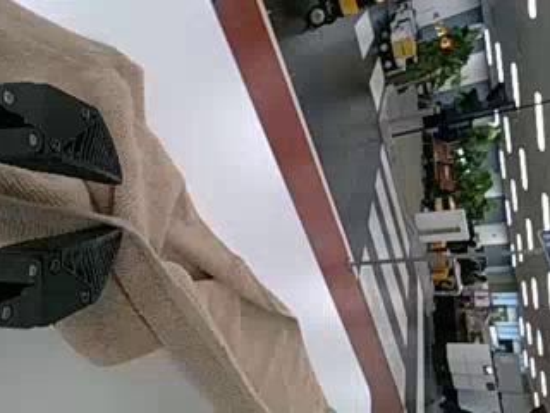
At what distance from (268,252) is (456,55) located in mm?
9134

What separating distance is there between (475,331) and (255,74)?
8.486 metres

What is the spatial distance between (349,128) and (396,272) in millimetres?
2461

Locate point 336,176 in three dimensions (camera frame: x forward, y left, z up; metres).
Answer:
(3.793, -0.602, 0.302)

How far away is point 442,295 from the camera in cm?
865.1

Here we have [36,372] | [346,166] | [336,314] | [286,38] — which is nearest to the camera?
[36,372]

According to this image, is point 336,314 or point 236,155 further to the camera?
point 336,314

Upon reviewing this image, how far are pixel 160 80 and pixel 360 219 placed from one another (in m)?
4.126

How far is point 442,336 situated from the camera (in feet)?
27.130

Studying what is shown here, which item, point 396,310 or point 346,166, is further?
point 396,310

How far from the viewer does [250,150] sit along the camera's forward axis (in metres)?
0.541

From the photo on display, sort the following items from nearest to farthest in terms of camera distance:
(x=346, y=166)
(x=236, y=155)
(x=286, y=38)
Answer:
(x=236, y=155) → (x=286, y=38) → (x=346, y=166)

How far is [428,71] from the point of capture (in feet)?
26.178

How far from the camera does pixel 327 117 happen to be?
3.834 m

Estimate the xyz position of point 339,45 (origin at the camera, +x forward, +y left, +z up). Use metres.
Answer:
(4.911, -0.831, 2.102)

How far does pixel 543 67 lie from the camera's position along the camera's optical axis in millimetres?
6731

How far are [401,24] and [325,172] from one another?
6.347m

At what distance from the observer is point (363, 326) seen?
382.8 cm

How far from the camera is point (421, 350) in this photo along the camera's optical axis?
6631mm

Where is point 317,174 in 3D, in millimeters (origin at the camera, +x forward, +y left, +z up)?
(3267, -357, 276)

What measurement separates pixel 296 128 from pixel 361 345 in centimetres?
218.6

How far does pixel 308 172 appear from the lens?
3094mm

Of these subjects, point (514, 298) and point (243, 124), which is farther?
point (514, 298)
